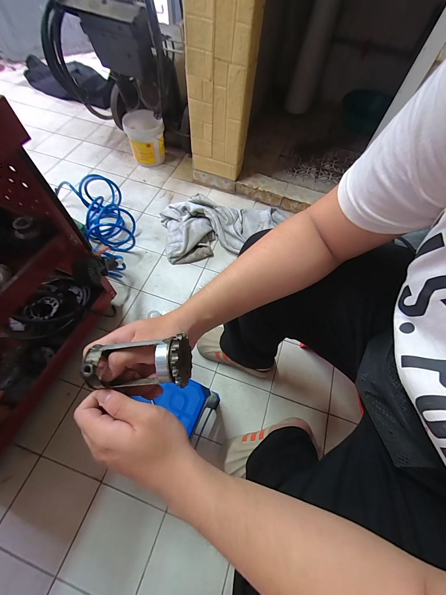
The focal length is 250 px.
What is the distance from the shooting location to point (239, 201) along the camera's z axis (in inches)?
52.13

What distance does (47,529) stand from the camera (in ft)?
2.179

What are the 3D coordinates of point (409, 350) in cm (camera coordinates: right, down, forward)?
(18.5, 5.3, 24.4)

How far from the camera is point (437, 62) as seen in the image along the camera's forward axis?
83.8 cm

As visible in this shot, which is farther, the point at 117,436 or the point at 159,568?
the point at 159,568

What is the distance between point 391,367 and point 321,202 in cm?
23.5

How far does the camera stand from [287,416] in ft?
2.683

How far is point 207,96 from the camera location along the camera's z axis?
39.47 inches

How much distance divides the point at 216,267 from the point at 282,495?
0.904 metres

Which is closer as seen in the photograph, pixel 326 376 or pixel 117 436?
pixel 117 436

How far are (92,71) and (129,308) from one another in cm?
216.1

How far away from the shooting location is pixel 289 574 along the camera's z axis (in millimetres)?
204

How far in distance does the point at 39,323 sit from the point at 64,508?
53.2 centimetres

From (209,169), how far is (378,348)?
1.218 metres

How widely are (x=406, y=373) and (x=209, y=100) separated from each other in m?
1.198

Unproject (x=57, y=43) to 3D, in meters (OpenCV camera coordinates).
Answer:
(-0.693, -1.062, 1.031)

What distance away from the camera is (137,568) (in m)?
0.637

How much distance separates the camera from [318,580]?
0.199 meters

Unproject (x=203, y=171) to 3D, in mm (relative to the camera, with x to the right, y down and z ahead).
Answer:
(-106, -667, 1305)

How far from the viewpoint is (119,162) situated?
1.415m

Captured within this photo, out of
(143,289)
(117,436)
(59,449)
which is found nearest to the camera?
(117,436)

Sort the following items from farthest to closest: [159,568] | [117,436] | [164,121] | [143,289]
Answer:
[164,121] → [143,289] → [159,568] → [117,436]

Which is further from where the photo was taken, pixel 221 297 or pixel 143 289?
pixel 143 289
